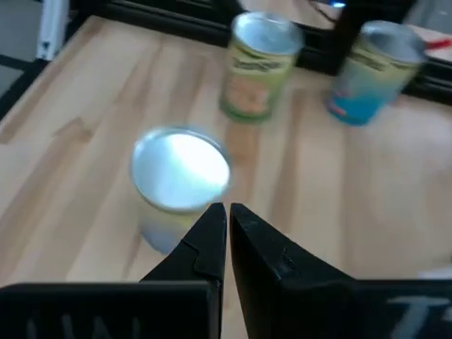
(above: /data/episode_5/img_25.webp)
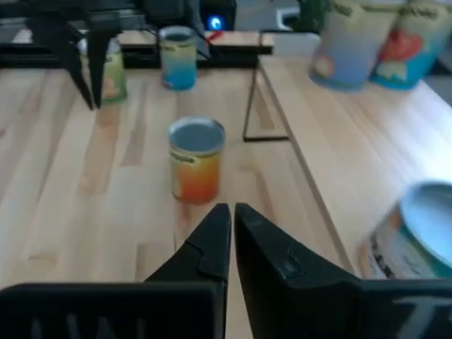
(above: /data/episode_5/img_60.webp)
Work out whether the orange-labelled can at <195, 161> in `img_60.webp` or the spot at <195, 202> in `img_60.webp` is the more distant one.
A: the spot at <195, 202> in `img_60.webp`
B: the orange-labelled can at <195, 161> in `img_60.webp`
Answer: A
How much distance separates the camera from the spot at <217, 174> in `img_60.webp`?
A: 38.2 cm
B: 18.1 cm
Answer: A
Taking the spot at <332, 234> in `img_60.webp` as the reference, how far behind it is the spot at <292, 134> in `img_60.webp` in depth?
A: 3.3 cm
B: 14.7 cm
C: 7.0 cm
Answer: C
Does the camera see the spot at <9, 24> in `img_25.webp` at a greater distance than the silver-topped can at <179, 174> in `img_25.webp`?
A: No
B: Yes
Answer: B
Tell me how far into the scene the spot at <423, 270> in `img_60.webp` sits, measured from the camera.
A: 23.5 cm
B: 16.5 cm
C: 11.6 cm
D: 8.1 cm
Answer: B
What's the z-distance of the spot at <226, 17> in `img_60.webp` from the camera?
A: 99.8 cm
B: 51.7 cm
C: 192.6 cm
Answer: C
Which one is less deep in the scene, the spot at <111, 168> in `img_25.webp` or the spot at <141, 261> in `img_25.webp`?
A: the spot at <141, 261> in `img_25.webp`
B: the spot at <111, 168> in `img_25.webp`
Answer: A
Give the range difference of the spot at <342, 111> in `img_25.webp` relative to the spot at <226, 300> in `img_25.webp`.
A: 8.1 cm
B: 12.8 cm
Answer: B
